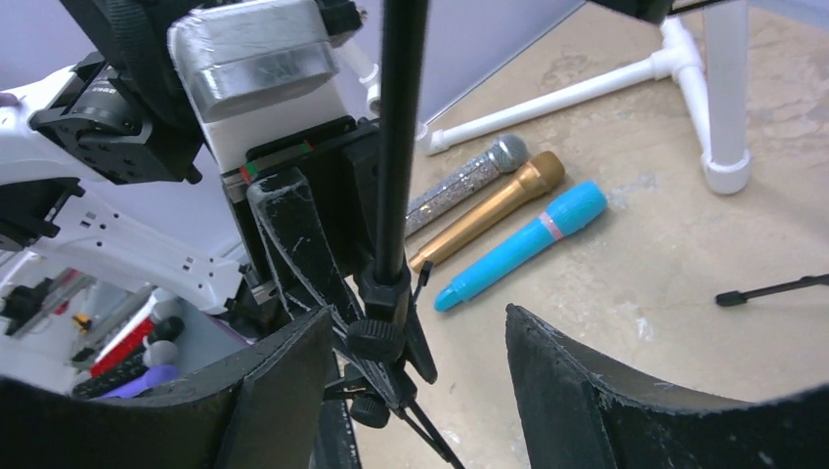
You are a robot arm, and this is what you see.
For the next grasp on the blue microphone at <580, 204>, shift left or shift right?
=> right
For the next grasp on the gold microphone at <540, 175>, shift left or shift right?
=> right
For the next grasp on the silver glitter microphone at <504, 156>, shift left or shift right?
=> right
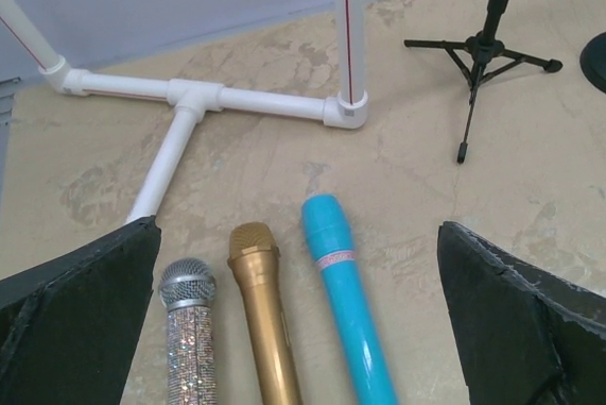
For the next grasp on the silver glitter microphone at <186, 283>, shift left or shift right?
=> left
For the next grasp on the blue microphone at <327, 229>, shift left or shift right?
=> right
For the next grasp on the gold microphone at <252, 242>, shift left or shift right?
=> left
